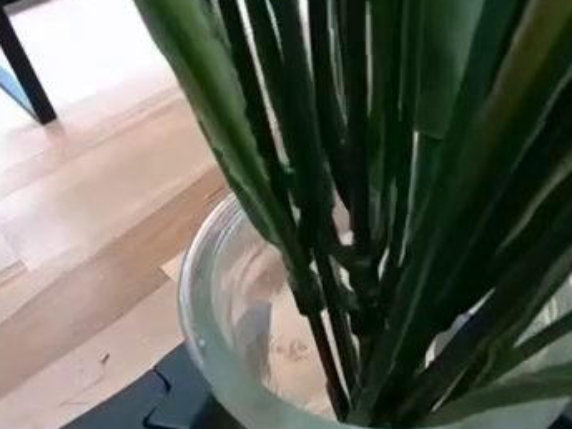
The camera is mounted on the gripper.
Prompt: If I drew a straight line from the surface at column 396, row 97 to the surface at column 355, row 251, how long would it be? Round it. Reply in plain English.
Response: Somewhere around 2 cm.

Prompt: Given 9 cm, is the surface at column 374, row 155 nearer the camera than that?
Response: Yes.

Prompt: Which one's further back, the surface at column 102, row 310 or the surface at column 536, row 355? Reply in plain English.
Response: That would be the surface at column 102, row 310.

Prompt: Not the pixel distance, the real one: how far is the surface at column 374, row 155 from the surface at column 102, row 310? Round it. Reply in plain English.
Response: About 20 cm.

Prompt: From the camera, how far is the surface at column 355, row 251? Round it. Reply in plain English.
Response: The surface at column 355, row 251 sits about 8 cm away.

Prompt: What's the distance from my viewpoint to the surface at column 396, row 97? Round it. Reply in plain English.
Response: Looks like 6 cm.

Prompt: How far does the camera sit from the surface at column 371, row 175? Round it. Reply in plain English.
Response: 7 cm, roughly.

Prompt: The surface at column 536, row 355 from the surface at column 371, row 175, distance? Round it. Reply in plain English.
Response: The distance is about 3 cm.

